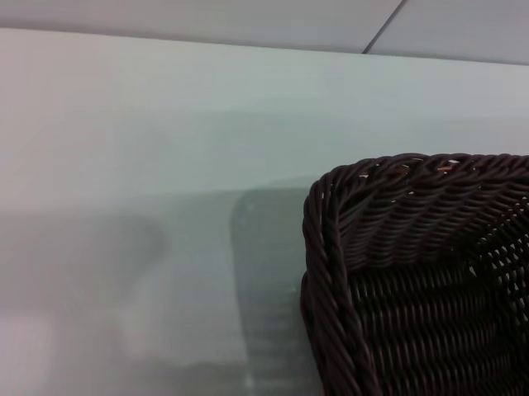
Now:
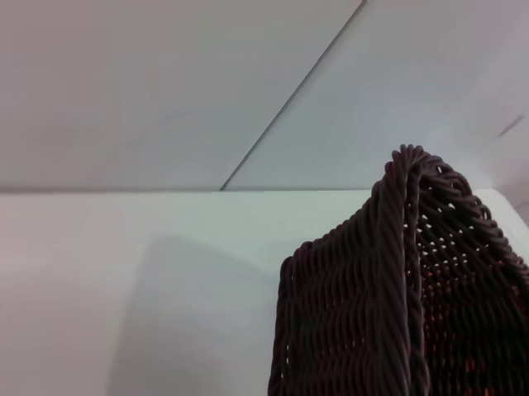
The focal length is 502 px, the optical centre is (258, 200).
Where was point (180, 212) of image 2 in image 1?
[315, 74]
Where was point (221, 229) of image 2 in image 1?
[362, 98]
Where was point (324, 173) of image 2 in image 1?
[499, 38]
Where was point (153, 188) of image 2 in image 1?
[285, 43]
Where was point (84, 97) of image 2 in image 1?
out of view
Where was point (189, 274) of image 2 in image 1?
[320, 143]
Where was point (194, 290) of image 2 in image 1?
[325, 162]
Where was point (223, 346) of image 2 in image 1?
hidden
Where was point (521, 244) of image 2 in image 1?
out of view
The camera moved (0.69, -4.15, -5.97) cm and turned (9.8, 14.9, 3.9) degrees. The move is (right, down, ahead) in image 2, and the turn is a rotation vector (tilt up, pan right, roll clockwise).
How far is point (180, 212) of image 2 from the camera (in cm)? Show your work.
Match in image 1: (315, 74)
Lens distortion: small
With the camera's turn undone = (315, 74) rotated by (-9.8, -14.9, -3.9) degrees = (178, 163)
Parallax in y = 163 - 212 = -49 px
Pixels from centre = 163 - 200 = -37 px
Depth = (focal length · move down - pixels from centre · move ahead) / parallax = (502 · (-4.15) - (-37) · (-5.97)) / (-49) = (-2083.3 - 220.89) / (-49) = -2304.19 / (-49) = 47.0 cm
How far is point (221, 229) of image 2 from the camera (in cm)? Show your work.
Match in image 1: (362, 98)
Lens distortion: small
With the camera's turn undone = (362, 98) rotated by (-9.8, -14.9, -3.9) degrees = (225, 184)
Parallax in y = 184 - 229 = -45 px
Pixels from centre = 184 - 200 = -16 px
Depth = (focal length · move down - pixels from centre · move ahead) / parallax = (502 · (-4.15) - (-16) · (-5.97)) / (-45) = (-2083.3 - 95.52) / (-45) = -2178.82 / (-45) = 48.4 cm
